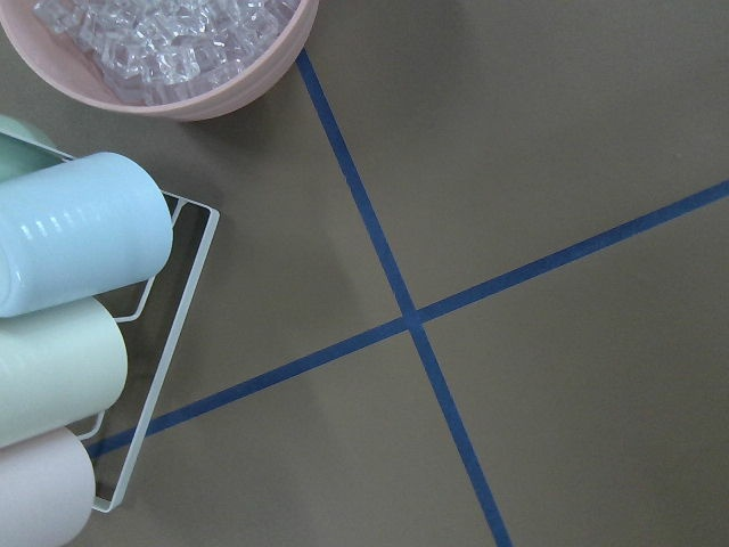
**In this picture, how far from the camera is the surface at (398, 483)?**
The camera is 0.368 m from the surface at (398, 483).

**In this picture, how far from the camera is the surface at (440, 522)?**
The camera is 0.364 m from the surface at (440, 522).

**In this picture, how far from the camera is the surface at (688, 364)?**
The camera is 0.352 m from the surface at (688, 364).

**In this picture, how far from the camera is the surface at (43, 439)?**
The camera is 0.285 m from the surface at (43, 439).

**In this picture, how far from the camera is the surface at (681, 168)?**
The camera is 0.357 m from the surface at (681, 168).

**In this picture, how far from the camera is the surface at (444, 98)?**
The camera is 0.374 m from the surface at (444, 98).

